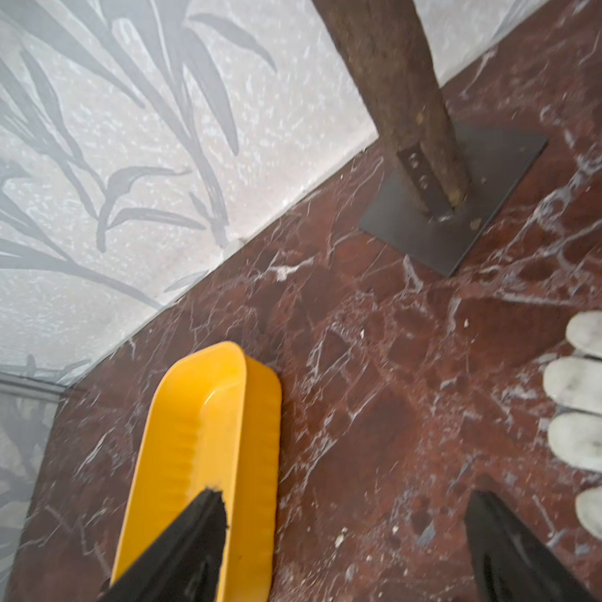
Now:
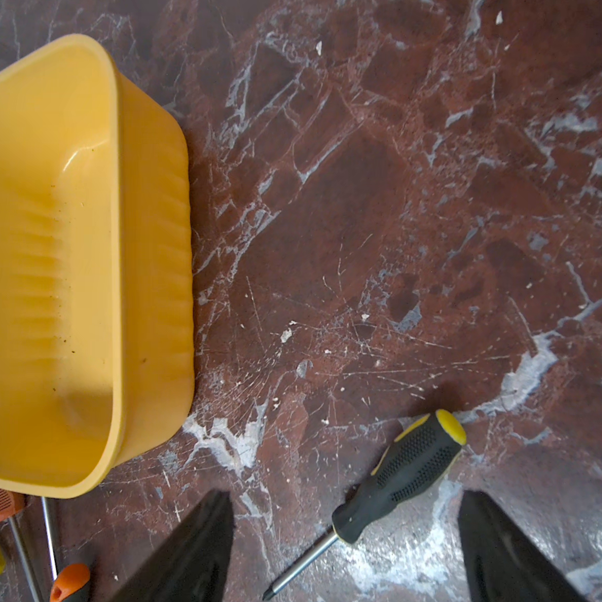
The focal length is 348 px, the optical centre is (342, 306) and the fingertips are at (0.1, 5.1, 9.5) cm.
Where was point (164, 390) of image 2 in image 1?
[251, 584]
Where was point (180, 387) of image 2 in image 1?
[261, 582]
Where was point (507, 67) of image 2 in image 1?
[474, 353]
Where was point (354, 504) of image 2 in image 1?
out of view
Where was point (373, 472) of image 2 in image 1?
out of view
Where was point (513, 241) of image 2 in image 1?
[493, 476]
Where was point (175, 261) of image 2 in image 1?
[267, 476]
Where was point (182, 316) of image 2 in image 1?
[268, 520]
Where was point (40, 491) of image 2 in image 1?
out of view
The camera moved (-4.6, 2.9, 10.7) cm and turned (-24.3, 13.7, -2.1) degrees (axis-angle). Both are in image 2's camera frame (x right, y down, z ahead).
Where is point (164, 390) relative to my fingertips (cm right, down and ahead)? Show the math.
Same point in image 1: (251, 584)
Lens distortion: small, but non-square pixels can throw off triangulation
Depth by eye ≈ 20.3 cm
Right of the camera ≈ -10.4 cm
Down from the camera ≈ 4.6 cm
From the fingertips = (right, down, depth) − fingertips = (-10.4, 4.6, 20.3) − (0.1, 5.1, 9.5) = (-10.5, -0.5, 10.8) cm
Would the fingertips close on that exact spot? no
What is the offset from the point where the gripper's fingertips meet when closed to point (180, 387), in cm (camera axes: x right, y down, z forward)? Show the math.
Same point in image 1: (261, 582)
Lens distortion: small, but non-square pixels can throw off triangulation
Depth by eye ≈ 21.7 cm
Right of the camera ≈ -10.2 cm
Down from the camera ≈ 4.7 cm
From the fingertips = (right, down, depth) − fingertips = (-10.2, 4.7, 21.7) − (0.1, 5.1, 9.5) = (-10.3, -0.4, 12.2) cm
Would the fingertips close on that exact spot? no
